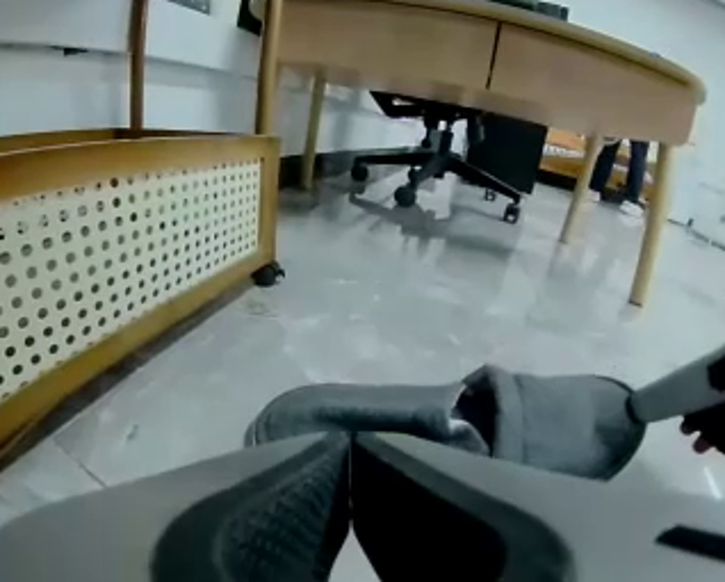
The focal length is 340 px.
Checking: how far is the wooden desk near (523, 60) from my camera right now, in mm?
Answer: Roughly 478 millimeters from the viewpoint.
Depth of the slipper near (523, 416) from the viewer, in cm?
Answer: Looks like 22.1 centimeters.
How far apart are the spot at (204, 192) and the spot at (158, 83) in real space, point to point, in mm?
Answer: Best guess: 398 millimeters.
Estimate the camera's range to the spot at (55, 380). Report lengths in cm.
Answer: About 17.2 centimeters from the camera.
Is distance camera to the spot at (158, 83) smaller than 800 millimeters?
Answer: Yes.
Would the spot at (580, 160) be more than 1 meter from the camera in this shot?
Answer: Yes.
